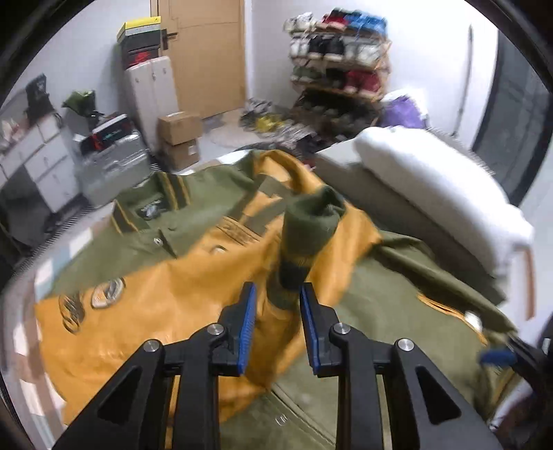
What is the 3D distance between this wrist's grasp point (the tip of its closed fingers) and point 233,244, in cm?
12.5

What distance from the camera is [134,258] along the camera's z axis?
0.734 feet

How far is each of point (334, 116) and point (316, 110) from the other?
145mm

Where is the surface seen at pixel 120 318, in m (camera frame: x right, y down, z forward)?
(-0.157, 0.084, 0.158)

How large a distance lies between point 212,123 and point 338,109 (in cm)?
108.1

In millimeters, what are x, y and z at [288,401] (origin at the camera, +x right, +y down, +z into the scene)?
(10, 134, 133)

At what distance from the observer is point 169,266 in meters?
0.20

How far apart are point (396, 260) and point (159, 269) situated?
0.27 meters

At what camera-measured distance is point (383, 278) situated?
0.21 meters

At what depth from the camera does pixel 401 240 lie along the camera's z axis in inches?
9.37

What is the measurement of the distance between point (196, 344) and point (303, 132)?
4.731 feet

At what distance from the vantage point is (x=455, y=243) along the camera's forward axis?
0.22 meters

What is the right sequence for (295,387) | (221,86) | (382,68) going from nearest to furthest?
(295,387), (382,68), (221,86)

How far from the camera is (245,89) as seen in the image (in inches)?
66.04

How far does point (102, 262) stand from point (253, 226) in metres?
0.22

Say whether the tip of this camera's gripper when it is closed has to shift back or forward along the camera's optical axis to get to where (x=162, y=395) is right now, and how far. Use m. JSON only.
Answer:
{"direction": "back", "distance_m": 0.083}

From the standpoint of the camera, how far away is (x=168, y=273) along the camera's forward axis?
19.8cm

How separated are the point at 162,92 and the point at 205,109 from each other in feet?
2.29

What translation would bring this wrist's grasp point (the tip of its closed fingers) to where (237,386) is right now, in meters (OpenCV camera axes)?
(-0.031, 0.086, 0.006)

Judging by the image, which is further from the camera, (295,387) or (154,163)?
(154,163)

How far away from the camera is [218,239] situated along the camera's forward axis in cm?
24.9

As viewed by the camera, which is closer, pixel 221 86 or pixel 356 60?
pixel 356 60

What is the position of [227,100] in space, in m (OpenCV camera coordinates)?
(-0.450, -1.232, 1.640)

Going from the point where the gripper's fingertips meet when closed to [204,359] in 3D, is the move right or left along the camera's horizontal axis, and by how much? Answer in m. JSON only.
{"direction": "left", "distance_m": 0.023}

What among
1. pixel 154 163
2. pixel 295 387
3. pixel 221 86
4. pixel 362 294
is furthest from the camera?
pixel 221 86

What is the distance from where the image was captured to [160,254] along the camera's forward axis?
0.23 m

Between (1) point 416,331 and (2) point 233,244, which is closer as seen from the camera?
(1) point 416,331
